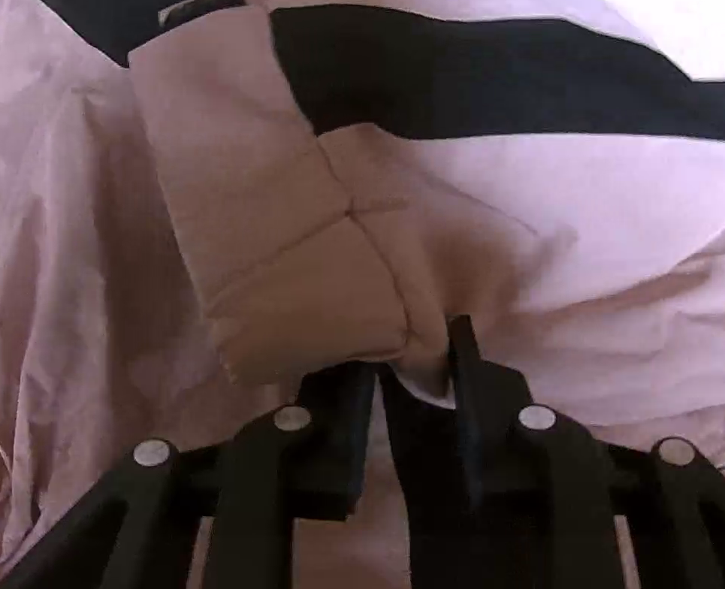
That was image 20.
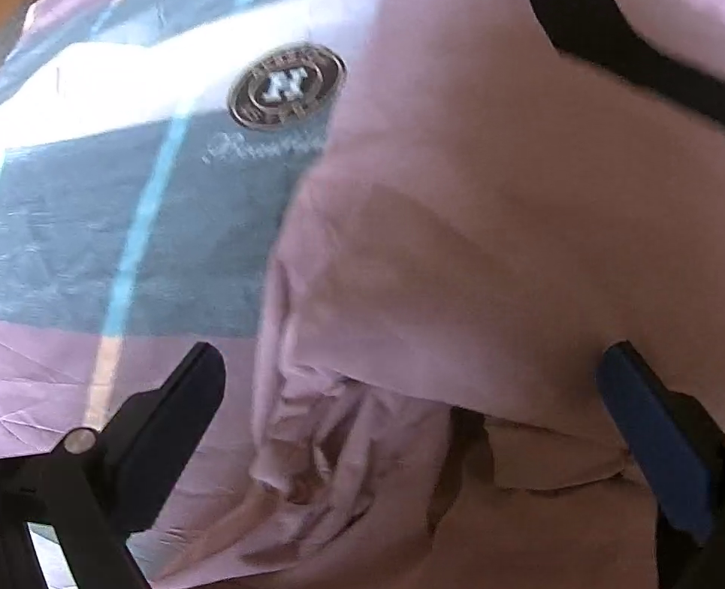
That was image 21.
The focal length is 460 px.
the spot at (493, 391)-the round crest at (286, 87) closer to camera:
The spot at (493, 391).
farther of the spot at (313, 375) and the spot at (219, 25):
The spot at (219, 25).
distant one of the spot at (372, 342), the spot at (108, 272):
The spot at (108, 272).
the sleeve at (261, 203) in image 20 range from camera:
0.10m.
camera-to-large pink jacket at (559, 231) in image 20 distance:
0.12m.
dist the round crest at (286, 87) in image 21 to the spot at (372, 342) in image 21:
0.21m.
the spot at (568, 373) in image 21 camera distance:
0.11m.
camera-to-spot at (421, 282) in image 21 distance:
0.13m.
